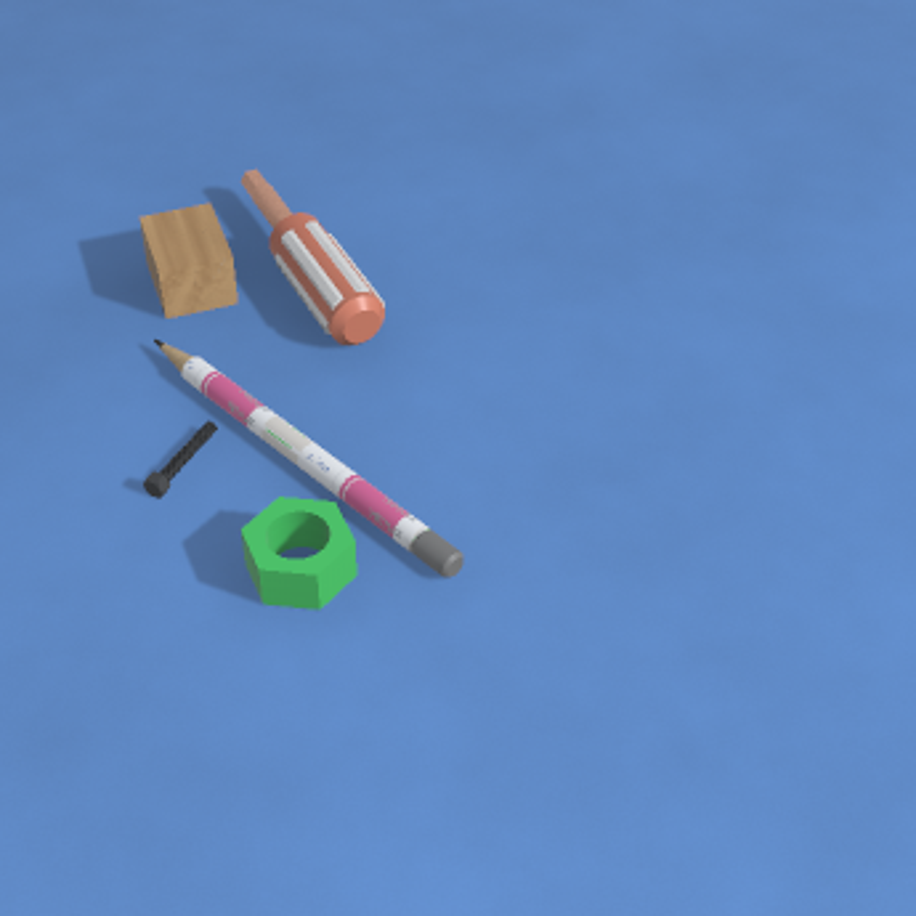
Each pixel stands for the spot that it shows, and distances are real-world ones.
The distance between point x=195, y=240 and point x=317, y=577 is 141 mm.
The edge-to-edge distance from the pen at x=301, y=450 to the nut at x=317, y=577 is 8 mm.
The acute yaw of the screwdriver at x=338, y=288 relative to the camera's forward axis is 28 degrees.
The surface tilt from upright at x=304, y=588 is 1 degree.
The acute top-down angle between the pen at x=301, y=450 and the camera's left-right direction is 45 degrees.
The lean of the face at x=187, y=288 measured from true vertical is 0 degrees.
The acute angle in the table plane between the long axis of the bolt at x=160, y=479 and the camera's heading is 27 degrees.
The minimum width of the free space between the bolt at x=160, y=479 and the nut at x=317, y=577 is 33 mm.
